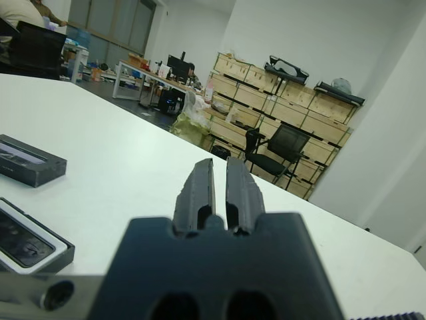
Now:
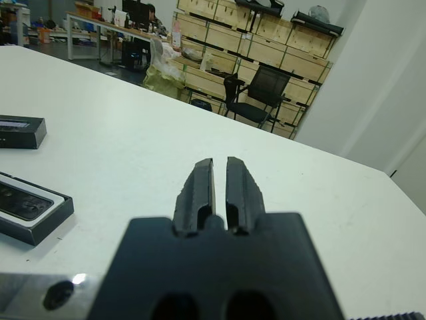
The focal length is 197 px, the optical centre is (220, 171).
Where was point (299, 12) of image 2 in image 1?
[322, 82]
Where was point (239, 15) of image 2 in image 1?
[267, 80]
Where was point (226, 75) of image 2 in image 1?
[249, 128]
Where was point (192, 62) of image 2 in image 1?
[219, 114]
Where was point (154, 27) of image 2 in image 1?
[191, 82]
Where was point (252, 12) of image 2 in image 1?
[279, 78]
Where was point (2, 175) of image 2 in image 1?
[15, 210]
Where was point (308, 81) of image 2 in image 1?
[328, 142]
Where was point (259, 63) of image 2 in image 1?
[281, 121]
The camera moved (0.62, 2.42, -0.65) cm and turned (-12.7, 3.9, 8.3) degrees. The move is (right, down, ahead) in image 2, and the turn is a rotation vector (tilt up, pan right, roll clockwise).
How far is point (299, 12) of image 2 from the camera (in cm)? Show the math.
Match in image 1: (322, 82)
Lens distortion: small
Corrected for the turn = (322, 82) rotated by (12.7, -3.9, -8.3) degrees = (300, 11)
Shift in x = 300 − 299 = 1 px, too small to triangulate
Estimated depth ≈ 233.8 cm
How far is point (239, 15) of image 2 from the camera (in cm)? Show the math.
Match in image 1: (267, 80)
Lens distortion: small
Corrected for the turn = (267, 80) rotated by (12.7, -3.9, -8.3) degrees = (240, 16)
Shift in x = 240 − 239 = 1 px, too small to triangulate
Estimated depth ≈ 255.4 cm
